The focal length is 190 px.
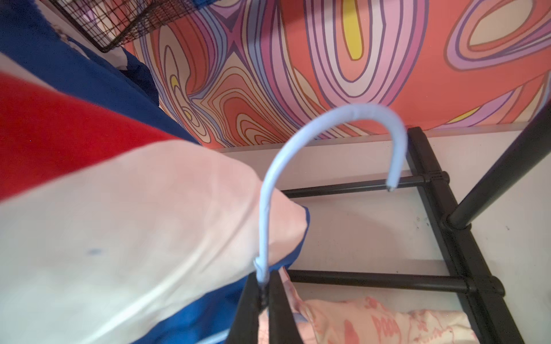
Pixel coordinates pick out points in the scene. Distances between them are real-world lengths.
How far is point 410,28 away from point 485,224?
1.049 ft

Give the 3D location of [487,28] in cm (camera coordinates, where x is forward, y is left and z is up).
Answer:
(29.6, -33.9, 20.4)

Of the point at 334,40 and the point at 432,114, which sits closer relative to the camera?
the point at 334,40

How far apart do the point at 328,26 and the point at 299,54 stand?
68 millimetres

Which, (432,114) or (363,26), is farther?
(432,114)

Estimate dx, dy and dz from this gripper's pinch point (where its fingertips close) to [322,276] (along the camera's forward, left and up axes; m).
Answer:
(0.229, -0.095, -0.113)

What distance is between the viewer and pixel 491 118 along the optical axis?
0.39m

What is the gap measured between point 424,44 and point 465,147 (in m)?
0.21

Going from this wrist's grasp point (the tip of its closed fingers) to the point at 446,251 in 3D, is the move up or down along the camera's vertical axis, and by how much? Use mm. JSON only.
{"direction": "down", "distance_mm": 63}

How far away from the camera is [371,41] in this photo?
0.35m

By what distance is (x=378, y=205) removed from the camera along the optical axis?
1.248ft

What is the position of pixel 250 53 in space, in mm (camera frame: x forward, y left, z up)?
(418, 34, 239)

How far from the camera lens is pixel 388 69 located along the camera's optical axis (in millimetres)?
373

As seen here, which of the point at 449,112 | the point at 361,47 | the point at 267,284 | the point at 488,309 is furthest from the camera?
the point at 449,112

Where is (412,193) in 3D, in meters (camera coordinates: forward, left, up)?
(0.369, -0.281, -0.039)

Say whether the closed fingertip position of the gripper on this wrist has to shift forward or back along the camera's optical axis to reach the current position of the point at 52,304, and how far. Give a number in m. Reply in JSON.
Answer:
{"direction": "back", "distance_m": 0.041}

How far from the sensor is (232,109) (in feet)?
1.81

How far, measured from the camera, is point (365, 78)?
0.40 metres

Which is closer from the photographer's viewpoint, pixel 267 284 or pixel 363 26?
pixel 267 284

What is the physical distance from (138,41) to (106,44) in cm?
24.5

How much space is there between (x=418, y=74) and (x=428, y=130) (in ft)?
0.45

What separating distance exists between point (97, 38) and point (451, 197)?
1.880 ft

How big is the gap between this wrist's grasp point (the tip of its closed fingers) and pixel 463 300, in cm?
33.9

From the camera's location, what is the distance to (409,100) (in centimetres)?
40.5

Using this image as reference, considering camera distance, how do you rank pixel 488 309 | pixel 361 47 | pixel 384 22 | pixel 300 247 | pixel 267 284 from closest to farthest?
pixel 267 284 < pixel 300 247 < pixel 488 309 < pixel 384 22 < pixel 361 47

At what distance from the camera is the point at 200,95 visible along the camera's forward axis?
0.54 meters

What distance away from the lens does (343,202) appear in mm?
409
